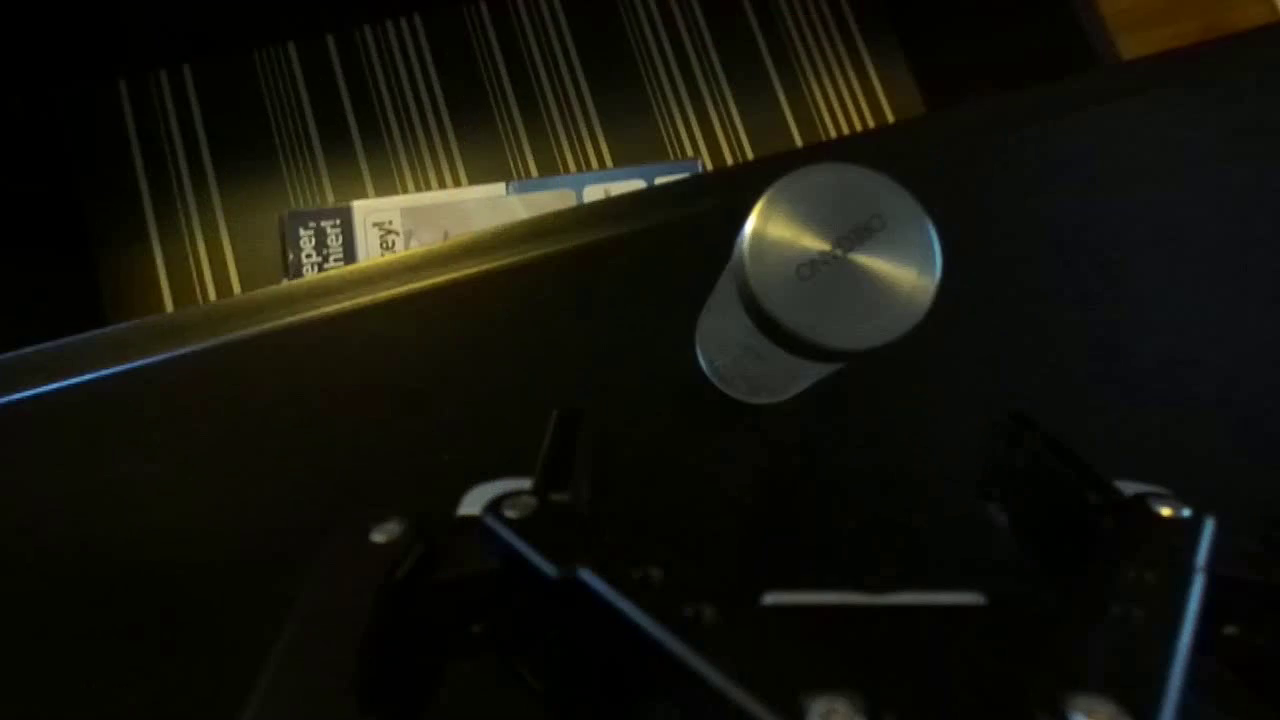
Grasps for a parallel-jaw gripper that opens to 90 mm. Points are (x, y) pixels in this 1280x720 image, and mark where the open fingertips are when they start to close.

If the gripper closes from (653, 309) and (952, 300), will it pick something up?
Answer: Yes

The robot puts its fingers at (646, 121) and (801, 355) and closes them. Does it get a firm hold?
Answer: No

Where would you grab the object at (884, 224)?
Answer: [[714, 198], [893, 387]]

